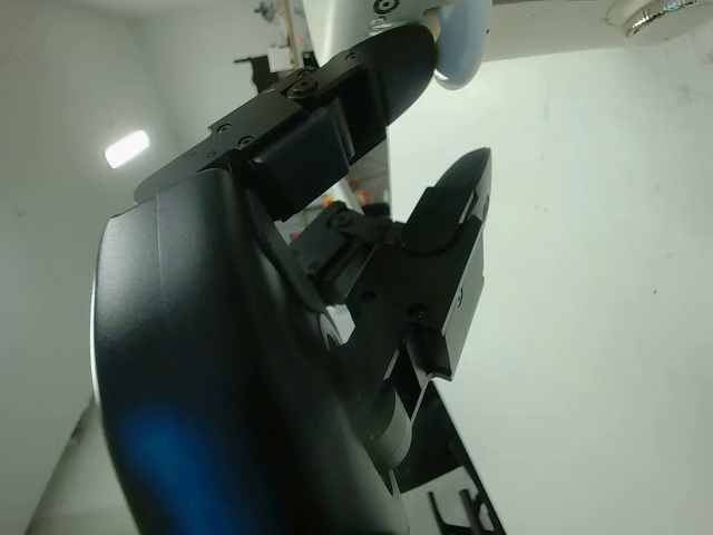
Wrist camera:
**Find the distance between the spot at (630, 198) and the camera.**
Around 0.191 meters

**nearer the camera? the spot at (645, 146) or the spot at (530, 101)**
The spot at (645, 146)

**Quick one: depth of the spot at (516, 268)?**
Around 0.326 meters

**Estimate how far from the lens the spot at (588, 221) is.**
Around 0.226 meters

**Say the depth of the spot at (476, 38).**
Around 0.090 meters

**Distance of the spot at (606, 51) from the lens?**
Around 0.183 meters

